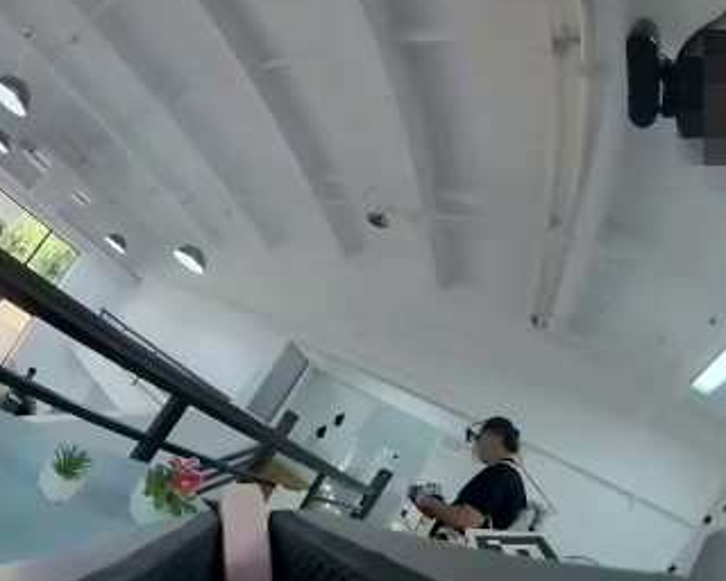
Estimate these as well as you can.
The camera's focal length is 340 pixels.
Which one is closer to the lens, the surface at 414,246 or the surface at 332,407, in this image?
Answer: surface at 414,246
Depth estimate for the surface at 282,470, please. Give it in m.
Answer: 4.13
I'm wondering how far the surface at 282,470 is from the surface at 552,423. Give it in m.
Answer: 3.26
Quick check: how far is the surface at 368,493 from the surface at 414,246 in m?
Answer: 2.86
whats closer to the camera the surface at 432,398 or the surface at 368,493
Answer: surface at 368,493
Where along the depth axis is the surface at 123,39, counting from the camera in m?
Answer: 2.84
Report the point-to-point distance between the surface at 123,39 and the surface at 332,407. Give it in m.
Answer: 5.89
